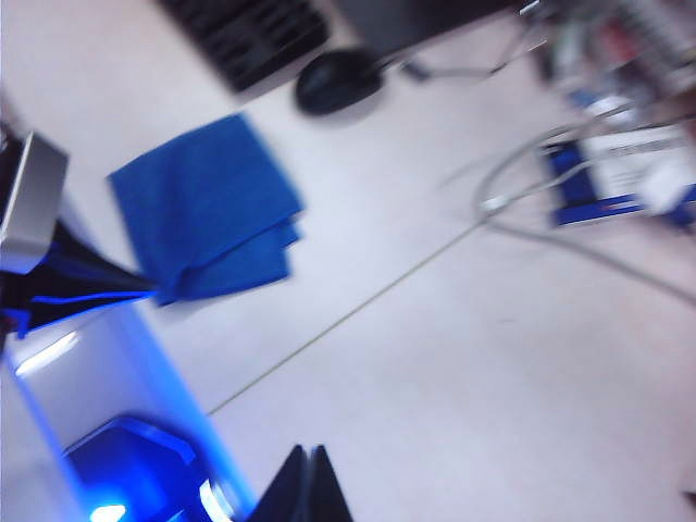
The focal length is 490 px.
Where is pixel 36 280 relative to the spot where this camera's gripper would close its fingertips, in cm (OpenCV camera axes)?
(-18.2, -2.5, 20.2)

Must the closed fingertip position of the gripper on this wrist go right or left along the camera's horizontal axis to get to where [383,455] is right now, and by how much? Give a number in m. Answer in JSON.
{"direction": "right", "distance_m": 0.036}

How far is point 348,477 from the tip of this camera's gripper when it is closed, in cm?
38.8

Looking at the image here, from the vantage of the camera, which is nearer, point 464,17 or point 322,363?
point 322,363

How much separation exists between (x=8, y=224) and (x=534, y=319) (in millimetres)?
457

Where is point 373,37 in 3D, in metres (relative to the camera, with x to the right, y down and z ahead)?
(0.023, -0.266, 0.595)

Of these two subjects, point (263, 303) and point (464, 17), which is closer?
point (263, 303)

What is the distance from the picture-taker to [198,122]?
54.5 centimetres

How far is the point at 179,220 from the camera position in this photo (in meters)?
0.491

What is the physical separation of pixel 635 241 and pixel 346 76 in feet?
1.218

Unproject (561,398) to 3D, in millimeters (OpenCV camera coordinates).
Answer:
(206, 138, 493)

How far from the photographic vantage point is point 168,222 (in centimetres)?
48.7

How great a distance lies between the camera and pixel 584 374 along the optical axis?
50.3 cm

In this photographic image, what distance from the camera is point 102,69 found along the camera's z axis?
0.553 metres

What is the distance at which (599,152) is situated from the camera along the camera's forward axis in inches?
21.97

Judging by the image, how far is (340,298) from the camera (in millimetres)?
500

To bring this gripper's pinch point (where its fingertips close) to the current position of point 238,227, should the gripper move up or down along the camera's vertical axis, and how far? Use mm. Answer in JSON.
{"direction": "up", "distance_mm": 69}

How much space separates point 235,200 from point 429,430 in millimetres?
296

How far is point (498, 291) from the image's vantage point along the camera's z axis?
1.711ft

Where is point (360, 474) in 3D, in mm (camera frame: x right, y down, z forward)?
(6, 195, 450)

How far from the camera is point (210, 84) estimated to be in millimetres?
562

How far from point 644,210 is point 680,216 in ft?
0.117

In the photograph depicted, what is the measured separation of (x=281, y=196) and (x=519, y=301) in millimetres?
273

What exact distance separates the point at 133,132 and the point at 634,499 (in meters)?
0.625

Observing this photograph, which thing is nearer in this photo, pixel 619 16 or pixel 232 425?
pixel 232 425
